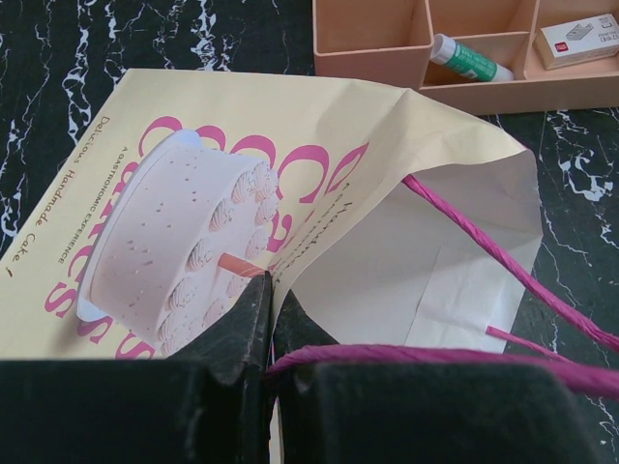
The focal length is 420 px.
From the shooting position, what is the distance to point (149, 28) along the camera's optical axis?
0.439 m

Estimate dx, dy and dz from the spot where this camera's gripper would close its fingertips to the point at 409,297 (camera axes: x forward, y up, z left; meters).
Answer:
(0.132, -0.023, -0.079)

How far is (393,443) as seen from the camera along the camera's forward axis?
0.031 m

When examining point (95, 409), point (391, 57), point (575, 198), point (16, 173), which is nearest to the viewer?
point (95, 409)

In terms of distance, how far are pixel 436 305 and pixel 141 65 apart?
0.369 meters

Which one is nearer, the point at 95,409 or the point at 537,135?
the point at 95,409

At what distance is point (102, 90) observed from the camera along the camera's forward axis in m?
0.415

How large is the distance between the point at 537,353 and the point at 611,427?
0.061m

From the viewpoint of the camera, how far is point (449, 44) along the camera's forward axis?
1.041 ft

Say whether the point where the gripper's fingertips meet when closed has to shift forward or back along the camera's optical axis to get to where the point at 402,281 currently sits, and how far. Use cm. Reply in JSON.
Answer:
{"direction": "forward", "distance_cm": 13.5}

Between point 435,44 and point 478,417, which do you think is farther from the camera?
point 435,44

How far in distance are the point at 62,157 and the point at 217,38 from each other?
19.7 cm

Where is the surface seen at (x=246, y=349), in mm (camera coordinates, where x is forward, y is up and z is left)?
(82, -23, 13)

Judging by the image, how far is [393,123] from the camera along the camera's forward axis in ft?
0.540

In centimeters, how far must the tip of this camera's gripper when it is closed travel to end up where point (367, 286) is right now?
14.4

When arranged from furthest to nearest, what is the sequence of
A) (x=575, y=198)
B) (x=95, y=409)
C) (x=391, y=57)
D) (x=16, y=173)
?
(x=16, y=173), (x=575, y=198), (x=391, y=57), (x=95, y=409)

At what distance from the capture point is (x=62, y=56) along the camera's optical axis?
1.427ft

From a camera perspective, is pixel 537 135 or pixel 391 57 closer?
pixel 391 57

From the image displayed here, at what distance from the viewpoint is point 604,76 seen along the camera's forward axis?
1.095 ft

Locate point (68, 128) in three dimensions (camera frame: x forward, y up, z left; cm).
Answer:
(40.3, 10.5, 24.4)

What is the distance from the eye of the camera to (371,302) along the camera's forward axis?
0.281m

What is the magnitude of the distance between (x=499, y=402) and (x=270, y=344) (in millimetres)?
66

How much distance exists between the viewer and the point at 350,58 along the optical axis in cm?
30.2

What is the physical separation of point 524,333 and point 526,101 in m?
0.189

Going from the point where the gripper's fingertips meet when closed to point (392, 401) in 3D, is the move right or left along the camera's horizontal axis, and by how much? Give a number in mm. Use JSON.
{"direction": "right", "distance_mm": 20}

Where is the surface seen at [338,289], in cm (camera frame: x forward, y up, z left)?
(28.1, -3.8, -1.9)

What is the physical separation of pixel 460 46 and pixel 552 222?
153mm
